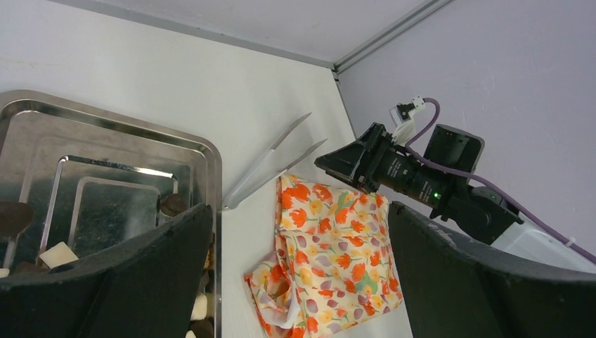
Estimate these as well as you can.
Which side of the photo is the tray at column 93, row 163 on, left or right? left
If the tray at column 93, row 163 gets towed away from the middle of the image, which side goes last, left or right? right
